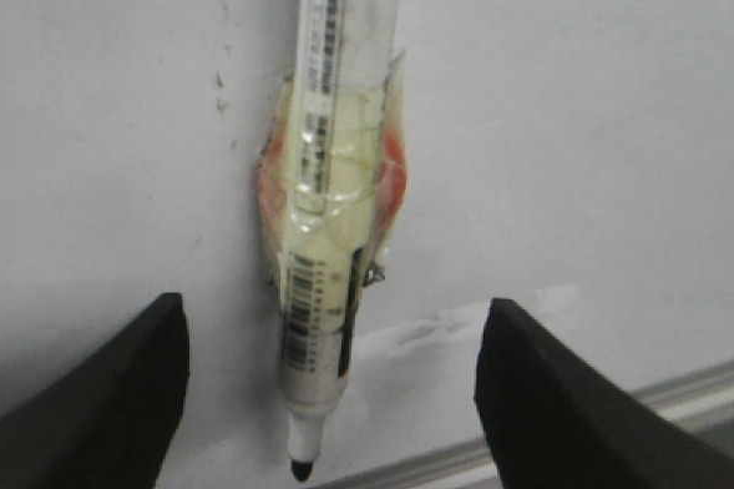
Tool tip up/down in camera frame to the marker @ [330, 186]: up
